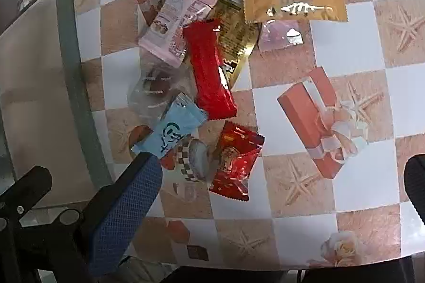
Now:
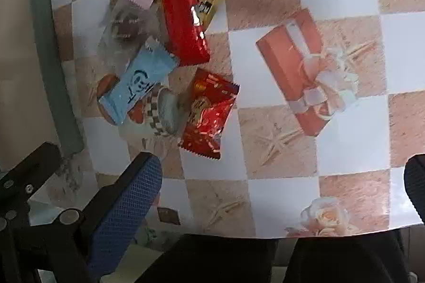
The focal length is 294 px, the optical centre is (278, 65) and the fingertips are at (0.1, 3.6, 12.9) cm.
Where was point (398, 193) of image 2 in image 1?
[407, 223]
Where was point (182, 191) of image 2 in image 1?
[211, 230]
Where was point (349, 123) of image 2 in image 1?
[361, 164]
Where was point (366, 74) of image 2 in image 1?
[375, 122]
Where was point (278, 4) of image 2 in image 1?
[296, 63]
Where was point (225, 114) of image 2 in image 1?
[252, 161]
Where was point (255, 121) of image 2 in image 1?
[278, 167]
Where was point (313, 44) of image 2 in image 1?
[328, 98]
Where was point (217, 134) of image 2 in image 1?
[244, 179]
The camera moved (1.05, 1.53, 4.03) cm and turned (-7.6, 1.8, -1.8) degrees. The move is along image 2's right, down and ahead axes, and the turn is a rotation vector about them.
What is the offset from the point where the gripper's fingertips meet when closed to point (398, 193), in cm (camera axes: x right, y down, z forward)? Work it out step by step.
Same point in image 1: (407, 223)
Lens distortion: too large to triangulate
Estimated depth ≈ 28.8 cm
Right of the camera ≈ 13.5 cm
Down from the camera ≈ 14.3 cm
Offset = (right, down, depth) − fingertips = (13.5, 14.3, 28.8) − (0.1, 3.6, 12.9) = (13.4, 10.7, 15.9) cm
Would the fingertips close on that exact spot? no
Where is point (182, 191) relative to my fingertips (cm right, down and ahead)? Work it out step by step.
Same point in image 1: (211, 230)
Lens distortion: noticeable, but triangulation still works here
With the camera's turn undone = (211, 230) rotated by (7.6, -1.8, 1.8) degrees = (201, 181)
Shift in x = 201 − 182 = 19 px
Pixels from centre = 201 − 278 = -77 px
Depth = (focal length × move right − pixels from centre × move ahead) ÷ shift = (294 × 1.05 − (-77) × 4.03) ÷ 19 = (308.7 − (-310.31)) ÷ 19 = 619.01 ÷ 19 = 32.6 cm
Right of the camera ≈ -11.8 cm
Down from the camera ≈ 15.6 cm
Offset = (right, down, depth) − fingertips = (-11.8, 15.6, 32.6) − (0.1, 3.6, 12.9) = (-11.9, 12.0, 19.7) cm
Would the fingertips close on that exact spot? no
